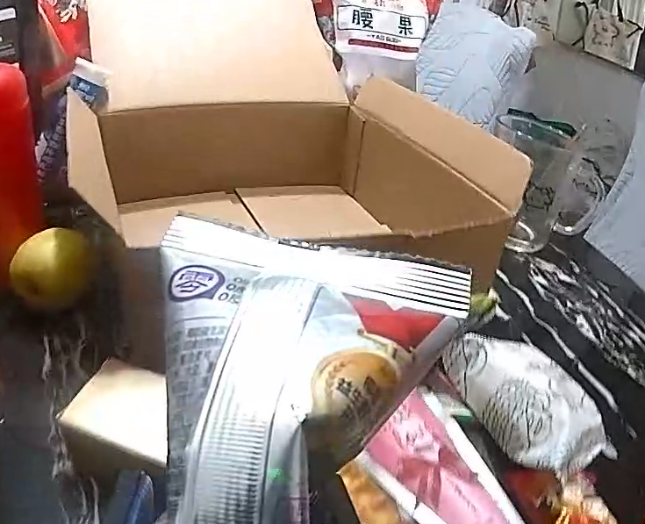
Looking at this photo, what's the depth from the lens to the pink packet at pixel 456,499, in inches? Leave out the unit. 7.8
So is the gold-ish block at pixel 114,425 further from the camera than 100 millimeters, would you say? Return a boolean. True
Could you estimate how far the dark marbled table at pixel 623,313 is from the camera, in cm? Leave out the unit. 42.9
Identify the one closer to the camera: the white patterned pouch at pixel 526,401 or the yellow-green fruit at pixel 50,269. white patterned pouch
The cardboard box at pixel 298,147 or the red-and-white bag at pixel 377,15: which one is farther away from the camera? red-and-white bag
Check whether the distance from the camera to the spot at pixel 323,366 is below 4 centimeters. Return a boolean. False
